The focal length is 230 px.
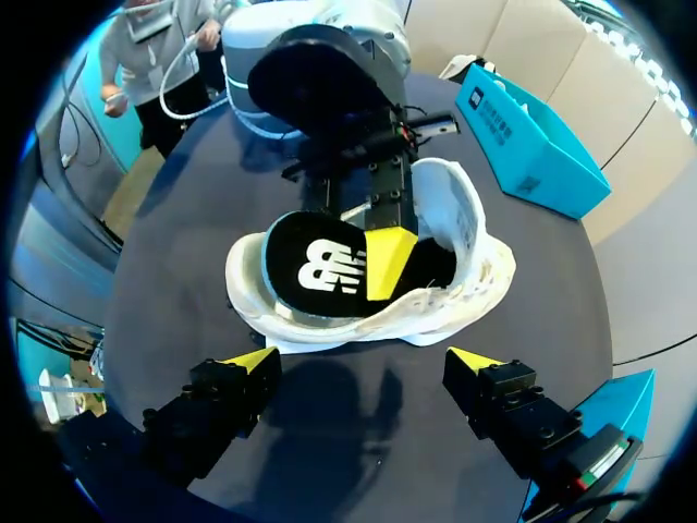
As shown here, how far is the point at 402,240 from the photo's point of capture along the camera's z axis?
0.118 metres

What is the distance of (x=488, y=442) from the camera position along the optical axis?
18.7 cm

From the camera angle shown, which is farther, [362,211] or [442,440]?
[442,440]

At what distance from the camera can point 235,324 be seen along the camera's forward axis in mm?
208

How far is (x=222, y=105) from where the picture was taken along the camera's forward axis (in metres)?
0.361

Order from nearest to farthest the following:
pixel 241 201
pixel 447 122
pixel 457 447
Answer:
pixel 447 122 → pixel 457 447 → pixel 241 201

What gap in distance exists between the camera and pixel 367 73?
8.9 cm

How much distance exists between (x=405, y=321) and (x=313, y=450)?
16.6cm

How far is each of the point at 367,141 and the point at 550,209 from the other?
1.570 ft

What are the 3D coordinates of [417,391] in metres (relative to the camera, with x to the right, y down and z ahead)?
(0.055, 0.128, 0.208)

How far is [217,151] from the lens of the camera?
0.297 meters

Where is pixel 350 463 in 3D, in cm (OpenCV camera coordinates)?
(-1.4, 19.8, 16.9)

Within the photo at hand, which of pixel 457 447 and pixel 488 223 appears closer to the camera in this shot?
pixel 457 447

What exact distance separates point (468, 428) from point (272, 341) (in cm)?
23.5

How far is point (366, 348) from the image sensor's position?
0.220m

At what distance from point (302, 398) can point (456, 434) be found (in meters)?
0.174

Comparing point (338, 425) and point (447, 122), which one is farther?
point (338, 425)

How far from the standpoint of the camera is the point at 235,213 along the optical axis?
25.7cm

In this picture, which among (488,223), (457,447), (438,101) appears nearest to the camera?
(457,447)

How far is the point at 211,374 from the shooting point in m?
0.062

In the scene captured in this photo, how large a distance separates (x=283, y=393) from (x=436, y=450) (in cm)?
17.5

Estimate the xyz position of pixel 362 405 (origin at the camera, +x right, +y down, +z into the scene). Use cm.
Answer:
(-0.2, 13.5, 19.7)

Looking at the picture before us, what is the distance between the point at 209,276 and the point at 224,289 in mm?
29
